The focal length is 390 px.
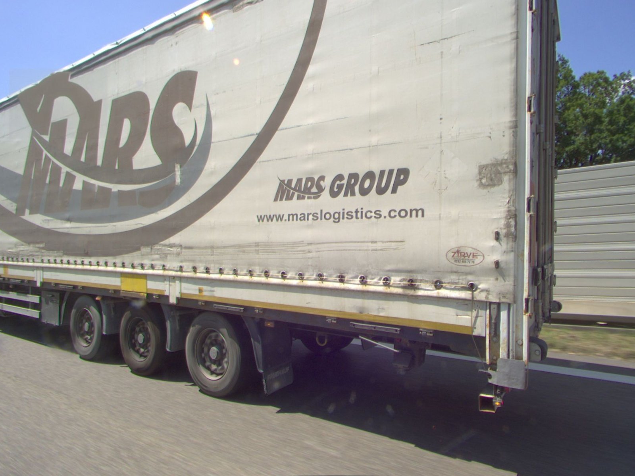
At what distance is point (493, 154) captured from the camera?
8.15ft

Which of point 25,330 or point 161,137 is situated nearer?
point 161,137

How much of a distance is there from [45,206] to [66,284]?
1288 mm

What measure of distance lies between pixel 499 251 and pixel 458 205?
0.40m

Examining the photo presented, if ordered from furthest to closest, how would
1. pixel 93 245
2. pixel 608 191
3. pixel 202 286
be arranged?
pixel 608 191
pixel 93 245
pixel 202 286

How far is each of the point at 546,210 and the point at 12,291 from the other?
26.7 ft

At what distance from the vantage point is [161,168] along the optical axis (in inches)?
174

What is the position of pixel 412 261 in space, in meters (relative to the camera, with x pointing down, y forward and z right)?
(0.17, 2.77, 0.68)

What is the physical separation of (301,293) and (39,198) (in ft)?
16.9

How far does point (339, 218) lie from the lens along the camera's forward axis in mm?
3046

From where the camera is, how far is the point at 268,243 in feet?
11.6

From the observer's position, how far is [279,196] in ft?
11.4

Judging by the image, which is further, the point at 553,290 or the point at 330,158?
the point at 330,158

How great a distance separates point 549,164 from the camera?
2.29m

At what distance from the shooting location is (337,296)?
309 centimetres

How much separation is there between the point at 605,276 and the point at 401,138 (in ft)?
22.0

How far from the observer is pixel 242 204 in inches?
146

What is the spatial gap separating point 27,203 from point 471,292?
6938 mm

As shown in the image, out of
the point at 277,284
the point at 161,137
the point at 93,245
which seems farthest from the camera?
the point at 93,245

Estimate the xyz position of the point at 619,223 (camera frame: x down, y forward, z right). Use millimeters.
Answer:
(-251, 7074, 5668)

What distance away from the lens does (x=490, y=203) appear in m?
2.47

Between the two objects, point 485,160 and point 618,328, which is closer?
point 485,160

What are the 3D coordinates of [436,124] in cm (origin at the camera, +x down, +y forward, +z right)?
(-76, 268, 83)
